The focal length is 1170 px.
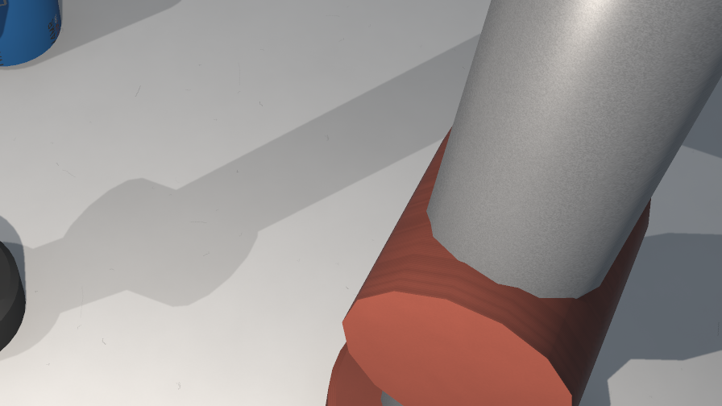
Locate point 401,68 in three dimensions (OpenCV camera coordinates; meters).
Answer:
(0.029, -0.095, 0.823)

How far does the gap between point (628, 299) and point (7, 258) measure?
0.375 meters

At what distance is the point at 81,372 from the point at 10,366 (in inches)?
1.60

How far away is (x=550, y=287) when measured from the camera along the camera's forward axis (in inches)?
18.22

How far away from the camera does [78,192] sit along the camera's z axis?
737 millimetres

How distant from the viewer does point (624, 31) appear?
0.343 meters

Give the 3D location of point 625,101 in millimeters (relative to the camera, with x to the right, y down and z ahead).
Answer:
(83, -32, 367)

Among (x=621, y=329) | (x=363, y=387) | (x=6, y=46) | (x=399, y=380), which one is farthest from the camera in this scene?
(x=6, y=46)

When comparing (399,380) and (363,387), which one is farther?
(363,387)

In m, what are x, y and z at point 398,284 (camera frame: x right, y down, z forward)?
(0.015, 0.033, 0.473)

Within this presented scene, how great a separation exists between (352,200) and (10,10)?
250 millimetres

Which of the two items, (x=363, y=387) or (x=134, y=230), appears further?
(x=134, y=230)

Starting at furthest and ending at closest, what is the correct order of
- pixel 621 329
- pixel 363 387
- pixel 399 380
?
pixel 621 329, pixel 363 387, pixel 399 380

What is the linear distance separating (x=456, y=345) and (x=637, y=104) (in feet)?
0.501

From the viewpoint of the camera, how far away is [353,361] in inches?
25.46

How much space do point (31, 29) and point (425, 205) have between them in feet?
1.229

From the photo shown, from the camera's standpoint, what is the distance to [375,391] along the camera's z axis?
63.7 cm

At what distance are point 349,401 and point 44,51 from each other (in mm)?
337

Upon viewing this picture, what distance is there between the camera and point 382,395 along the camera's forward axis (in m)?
0.629

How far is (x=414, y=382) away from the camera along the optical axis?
0.520 metres

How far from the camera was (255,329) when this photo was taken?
69.2 centimetres

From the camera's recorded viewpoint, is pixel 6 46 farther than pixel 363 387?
Yes

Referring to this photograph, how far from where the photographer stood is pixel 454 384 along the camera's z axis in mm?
506
